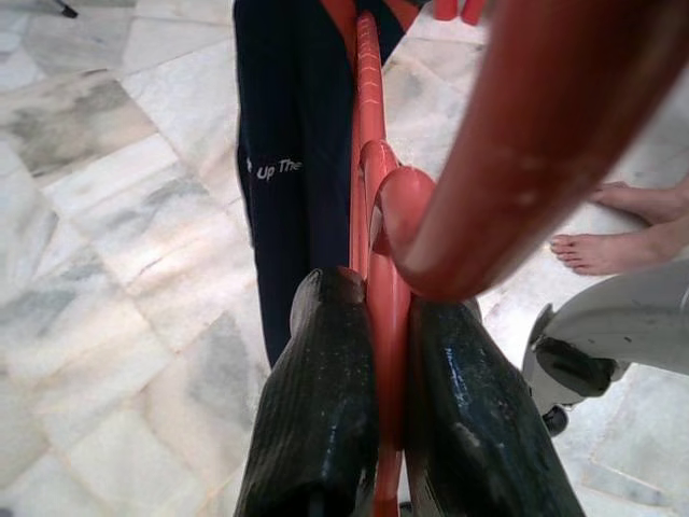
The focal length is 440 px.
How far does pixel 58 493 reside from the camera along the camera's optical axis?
0.812 metres

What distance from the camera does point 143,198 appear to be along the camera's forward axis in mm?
1038

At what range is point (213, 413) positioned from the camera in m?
0.846

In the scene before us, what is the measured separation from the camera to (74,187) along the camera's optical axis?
1.064 metres

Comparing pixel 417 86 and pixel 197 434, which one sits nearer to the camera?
pixel 197 434

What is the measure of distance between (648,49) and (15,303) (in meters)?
1.189

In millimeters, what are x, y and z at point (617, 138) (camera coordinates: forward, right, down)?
(78, 48, -21)

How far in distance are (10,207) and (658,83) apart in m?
1.314

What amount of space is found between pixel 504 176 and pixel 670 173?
1.236 m

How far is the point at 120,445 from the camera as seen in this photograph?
2.738ft

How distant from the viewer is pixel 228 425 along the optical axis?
32.91 inches

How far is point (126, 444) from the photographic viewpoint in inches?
32.87

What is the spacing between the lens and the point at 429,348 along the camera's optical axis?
0.221ft

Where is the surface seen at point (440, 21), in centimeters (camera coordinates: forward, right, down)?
(122.3, 25.6, -66.3)

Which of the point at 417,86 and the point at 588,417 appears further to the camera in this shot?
the point at 417,86

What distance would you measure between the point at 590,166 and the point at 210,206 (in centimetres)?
101.2

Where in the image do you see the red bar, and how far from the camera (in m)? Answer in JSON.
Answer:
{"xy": [390, 312], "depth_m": 0.082}

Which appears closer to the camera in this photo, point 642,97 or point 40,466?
point 642,97
